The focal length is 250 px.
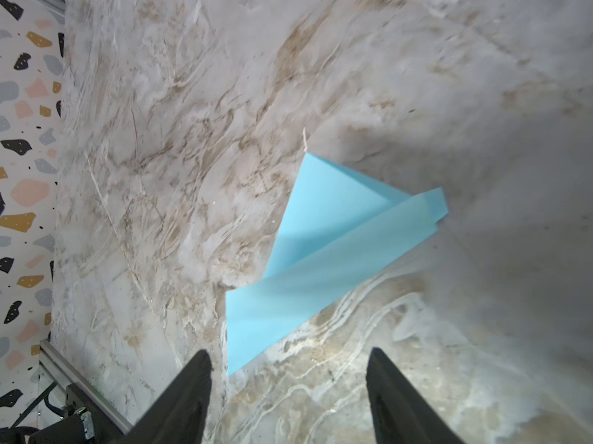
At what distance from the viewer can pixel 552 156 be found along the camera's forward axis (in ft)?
0.387

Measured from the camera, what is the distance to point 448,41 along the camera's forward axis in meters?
0.141

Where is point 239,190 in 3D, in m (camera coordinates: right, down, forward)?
(-0.052, -0.027, 0.225)

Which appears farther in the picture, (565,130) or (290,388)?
(290,388)

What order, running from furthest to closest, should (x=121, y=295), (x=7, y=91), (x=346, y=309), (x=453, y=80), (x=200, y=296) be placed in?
(x=7, y=91)
(x=121, y=295)
(x=200, y=296)
(x=346, y=309)
(x=453, y=80)

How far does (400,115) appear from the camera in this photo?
15.3 centimetres

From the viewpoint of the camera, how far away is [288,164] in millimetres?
196

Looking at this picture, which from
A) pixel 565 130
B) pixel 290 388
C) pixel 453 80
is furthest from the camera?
pixel 290 388

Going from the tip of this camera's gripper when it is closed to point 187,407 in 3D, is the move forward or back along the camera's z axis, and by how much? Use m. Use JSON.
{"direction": "back", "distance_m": 0.022}

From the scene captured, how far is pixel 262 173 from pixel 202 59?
150 mm

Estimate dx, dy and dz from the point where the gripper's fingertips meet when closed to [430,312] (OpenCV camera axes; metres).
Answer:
(0.078, -0.002, 0.048)

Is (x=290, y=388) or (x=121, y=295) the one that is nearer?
(x=290, y=388)

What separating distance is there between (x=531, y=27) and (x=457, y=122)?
0.048 metres

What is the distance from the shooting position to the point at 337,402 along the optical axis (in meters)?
0.170

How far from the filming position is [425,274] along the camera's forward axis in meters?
0.144

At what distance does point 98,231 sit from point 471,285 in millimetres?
488

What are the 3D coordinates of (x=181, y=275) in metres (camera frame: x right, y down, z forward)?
(-0.125, 0.054, 0.268)

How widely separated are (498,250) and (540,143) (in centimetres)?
5.0

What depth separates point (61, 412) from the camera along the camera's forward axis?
0.414 metres

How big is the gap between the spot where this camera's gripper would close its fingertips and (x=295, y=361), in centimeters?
10.5

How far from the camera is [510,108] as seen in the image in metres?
0.126

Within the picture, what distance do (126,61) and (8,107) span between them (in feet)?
1.251

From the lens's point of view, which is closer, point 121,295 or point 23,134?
point 121,295

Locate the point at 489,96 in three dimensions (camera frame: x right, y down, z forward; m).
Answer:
(0.099, -0.061, 0.131)

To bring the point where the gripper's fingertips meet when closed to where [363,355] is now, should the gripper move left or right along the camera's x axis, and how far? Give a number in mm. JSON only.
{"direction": "right", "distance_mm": 46}

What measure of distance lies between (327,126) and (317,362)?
0.516ft

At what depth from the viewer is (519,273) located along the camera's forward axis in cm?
12.3
